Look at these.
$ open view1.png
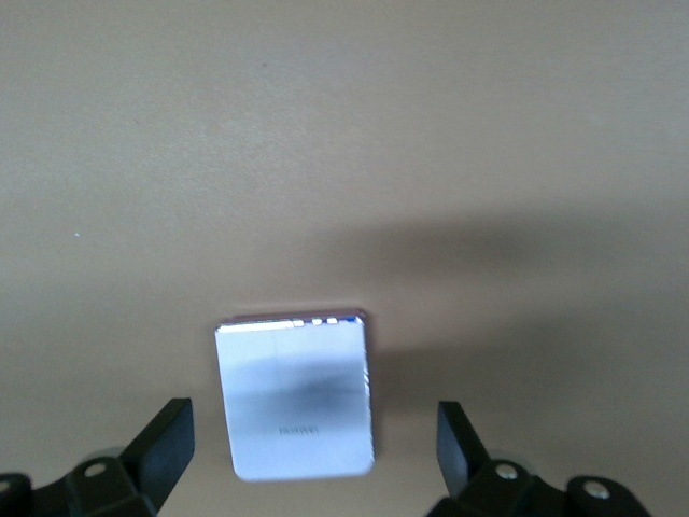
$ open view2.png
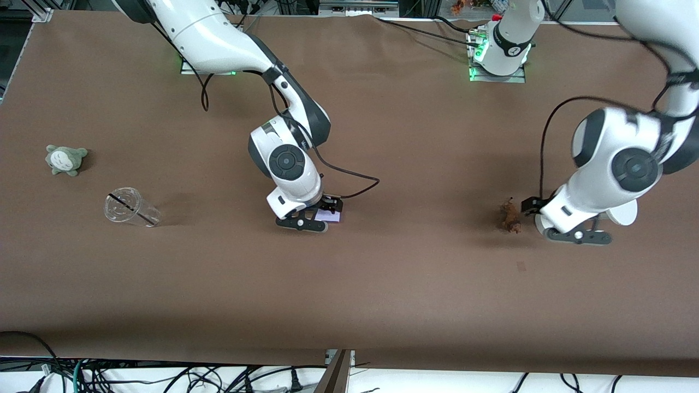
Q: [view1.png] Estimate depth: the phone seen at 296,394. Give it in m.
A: 0.206
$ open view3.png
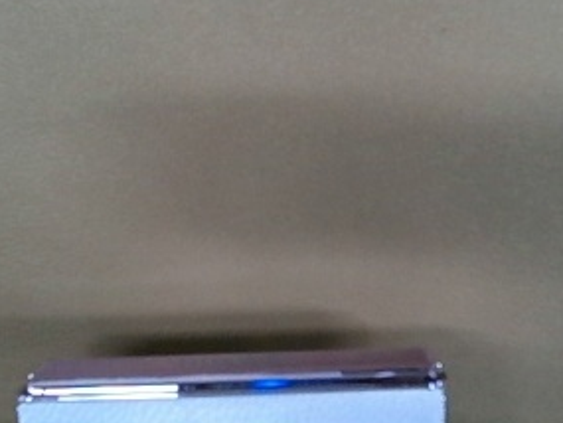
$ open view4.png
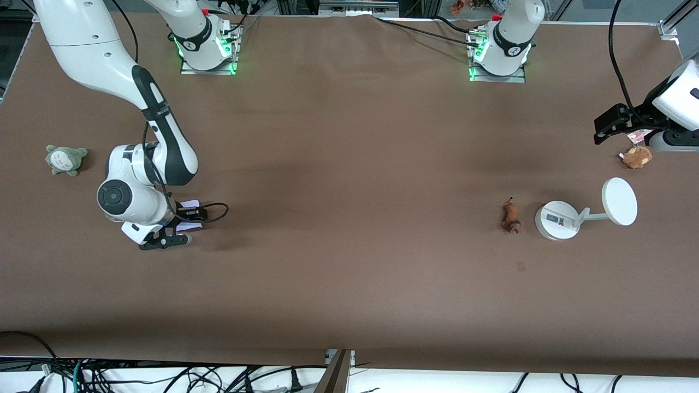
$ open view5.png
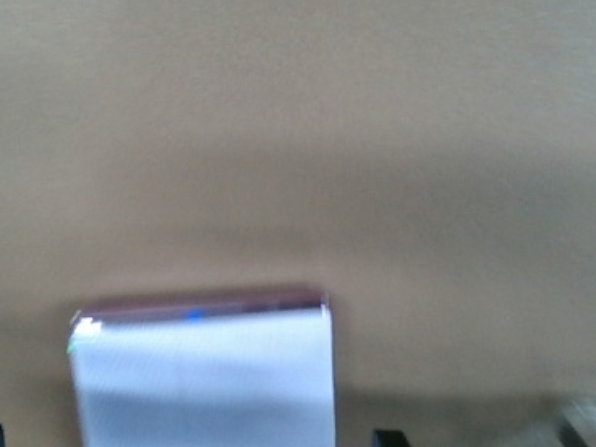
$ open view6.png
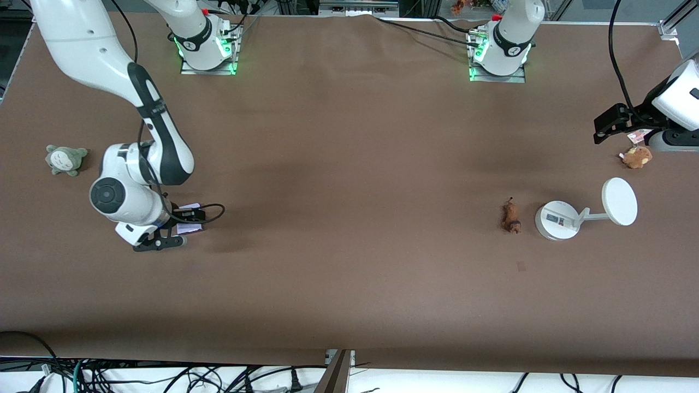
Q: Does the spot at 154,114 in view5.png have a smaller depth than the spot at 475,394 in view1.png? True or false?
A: true
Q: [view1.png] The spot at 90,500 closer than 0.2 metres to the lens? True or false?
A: true
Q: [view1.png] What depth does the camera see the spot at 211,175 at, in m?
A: 0.207
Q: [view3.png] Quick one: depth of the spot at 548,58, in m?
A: 0.147
